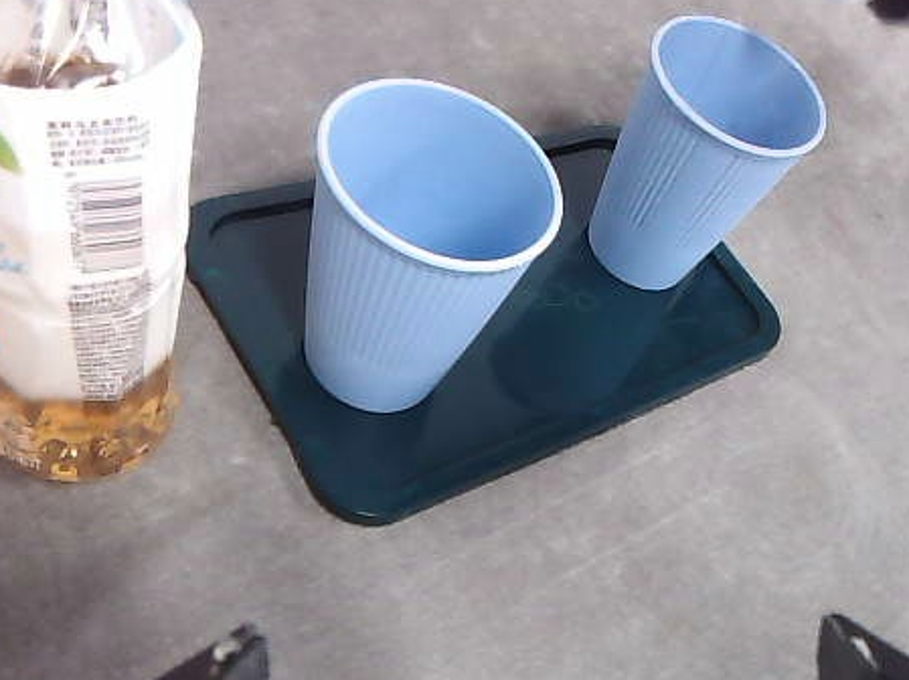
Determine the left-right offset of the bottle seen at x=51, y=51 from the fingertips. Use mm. 103 to the left
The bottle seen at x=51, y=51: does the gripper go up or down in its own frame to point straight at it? up
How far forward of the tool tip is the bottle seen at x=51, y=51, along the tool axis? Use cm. 10.1
